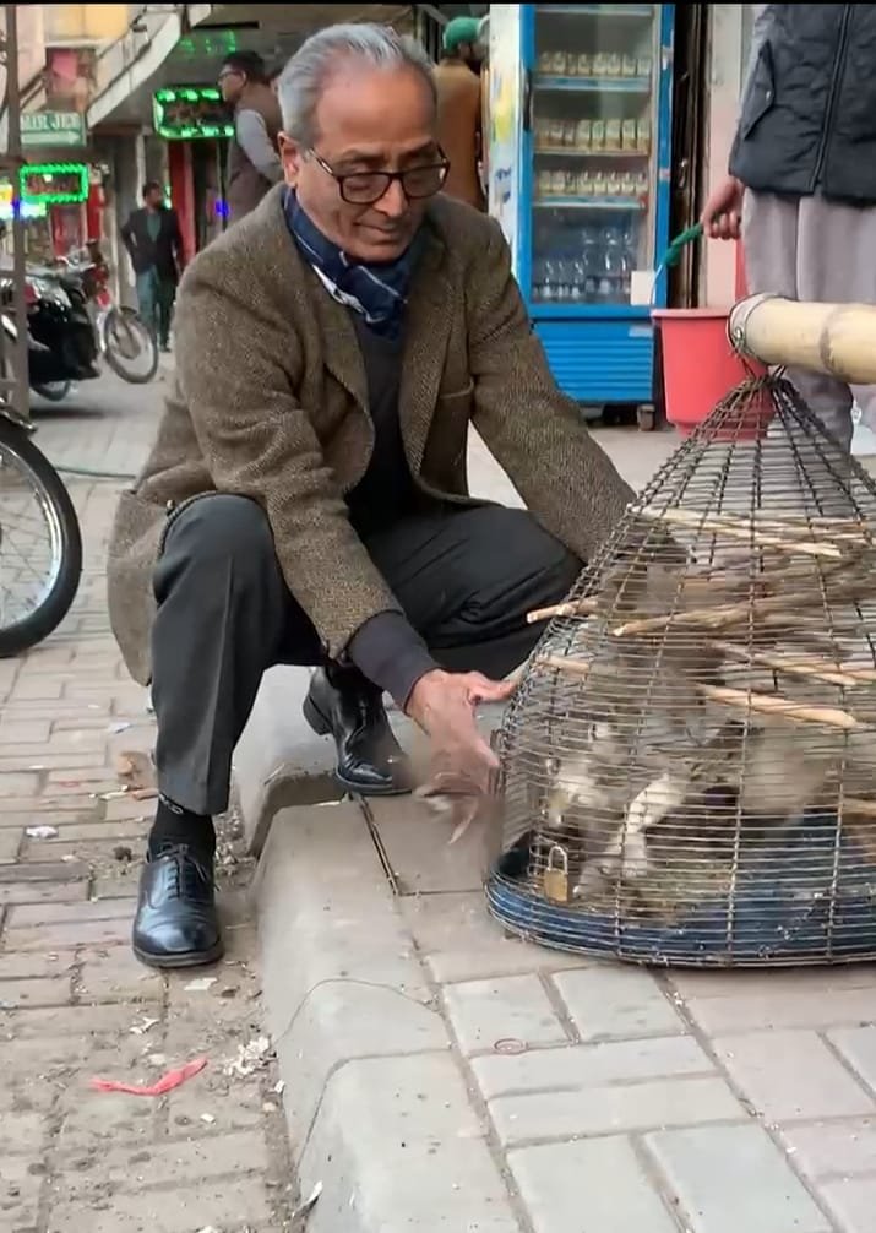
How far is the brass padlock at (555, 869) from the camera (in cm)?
223.2
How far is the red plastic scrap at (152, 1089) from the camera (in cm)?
217.0
